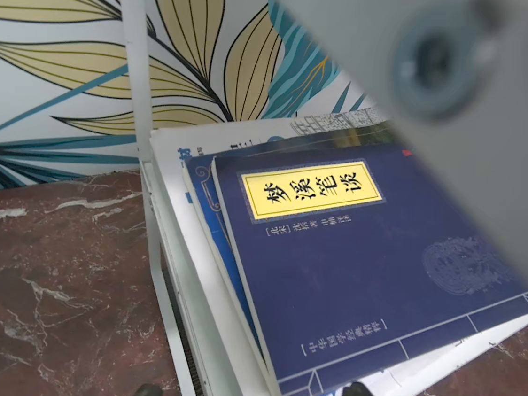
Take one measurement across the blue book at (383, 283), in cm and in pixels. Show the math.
True span ≈ 13.1 cm
Edge pixels: (328, 149), (413, 356)
Span in pixels = √((413 − 328)² + (356 − 149)²) = 224 px
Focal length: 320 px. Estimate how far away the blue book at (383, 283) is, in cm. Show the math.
Depth = focal length × true span ÷ span in pixels = 320 × 13.1 ÷ 224 = 18.7 cm
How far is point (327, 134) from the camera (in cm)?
24.1
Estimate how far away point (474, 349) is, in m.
0.191
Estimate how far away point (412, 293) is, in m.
0.176
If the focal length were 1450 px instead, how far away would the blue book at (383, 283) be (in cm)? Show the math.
Depth = focal length × true span ÷ span in pixels = 1450 × 13.1 ÷ 224 = 84.8 cm
